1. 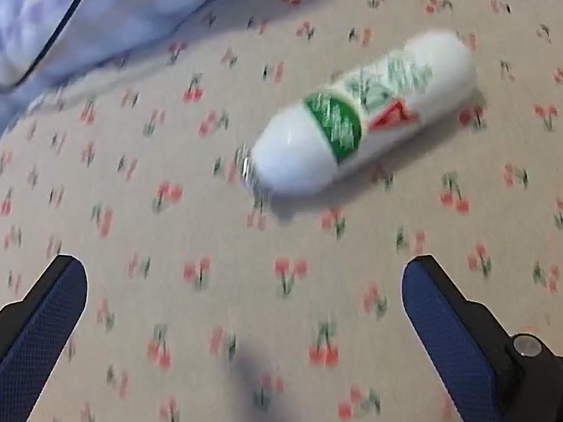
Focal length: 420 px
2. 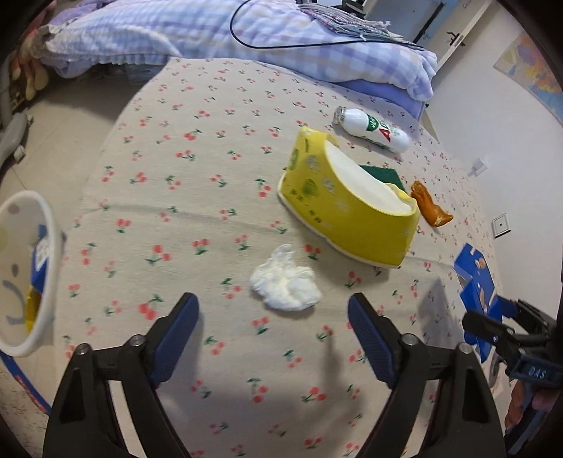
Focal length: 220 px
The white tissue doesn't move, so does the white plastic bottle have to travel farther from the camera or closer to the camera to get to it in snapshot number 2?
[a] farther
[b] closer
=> [b] closer
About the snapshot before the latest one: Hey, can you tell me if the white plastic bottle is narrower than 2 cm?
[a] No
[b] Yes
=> [a] No
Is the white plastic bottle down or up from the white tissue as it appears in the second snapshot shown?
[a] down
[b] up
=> [b] up
